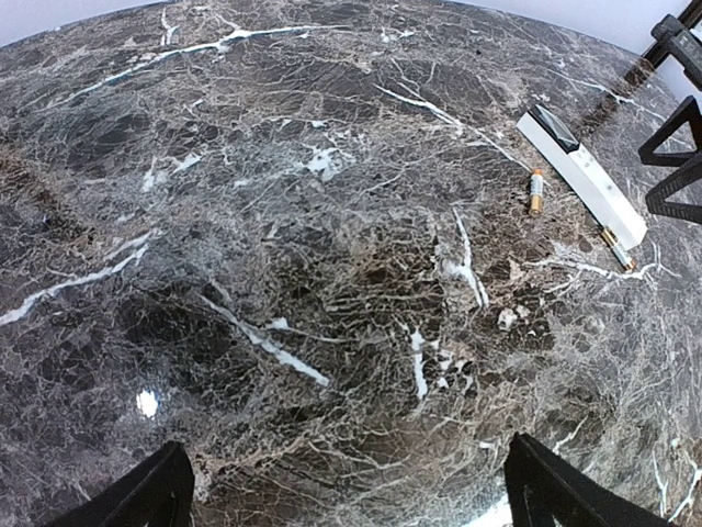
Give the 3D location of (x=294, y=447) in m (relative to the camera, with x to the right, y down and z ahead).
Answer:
(-0.025, 0.095, 0.181)

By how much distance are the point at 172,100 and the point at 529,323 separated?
0.303 m

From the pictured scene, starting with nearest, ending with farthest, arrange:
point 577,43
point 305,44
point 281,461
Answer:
point 281,461 → point 305,44 → point 577,43

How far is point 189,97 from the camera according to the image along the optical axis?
0.821ft

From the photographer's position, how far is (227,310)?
7.91 inches

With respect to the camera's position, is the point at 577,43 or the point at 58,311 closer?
the point at 58,311

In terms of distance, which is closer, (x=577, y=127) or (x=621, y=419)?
(x=621, y=419)

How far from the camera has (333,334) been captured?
0.207m

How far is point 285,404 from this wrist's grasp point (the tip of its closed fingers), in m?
0.103

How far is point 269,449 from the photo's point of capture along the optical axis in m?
0.178

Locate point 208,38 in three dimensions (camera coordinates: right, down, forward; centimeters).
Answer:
(-11.8, -20.0, 27.8)

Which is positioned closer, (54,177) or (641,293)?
(54,177)

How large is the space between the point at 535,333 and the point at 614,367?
0.086 m

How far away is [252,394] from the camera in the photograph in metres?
0.187

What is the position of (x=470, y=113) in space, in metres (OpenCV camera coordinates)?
(0.110, -0.130, 0.293)

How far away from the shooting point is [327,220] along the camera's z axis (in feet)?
0.759

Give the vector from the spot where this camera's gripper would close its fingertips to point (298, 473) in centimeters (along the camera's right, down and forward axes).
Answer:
(-2.5, 5.5, 8.4)

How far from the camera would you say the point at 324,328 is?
0.207m

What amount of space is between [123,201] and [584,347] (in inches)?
13.15

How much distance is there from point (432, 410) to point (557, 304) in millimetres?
124

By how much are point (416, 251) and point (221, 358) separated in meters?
0.133

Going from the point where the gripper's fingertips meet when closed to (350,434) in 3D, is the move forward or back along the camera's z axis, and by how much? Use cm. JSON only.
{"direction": "forward", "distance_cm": 9.6}

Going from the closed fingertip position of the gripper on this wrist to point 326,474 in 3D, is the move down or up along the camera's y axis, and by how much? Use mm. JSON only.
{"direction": "down", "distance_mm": 57}

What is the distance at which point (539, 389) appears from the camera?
0.215 meters

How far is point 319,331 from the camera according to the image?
0.676ft

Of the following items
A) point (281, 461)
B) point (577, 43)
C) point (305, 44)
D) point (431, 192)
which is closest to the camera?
point (281, 461)

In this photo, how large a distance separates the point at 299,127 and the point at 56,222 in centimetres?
18.2
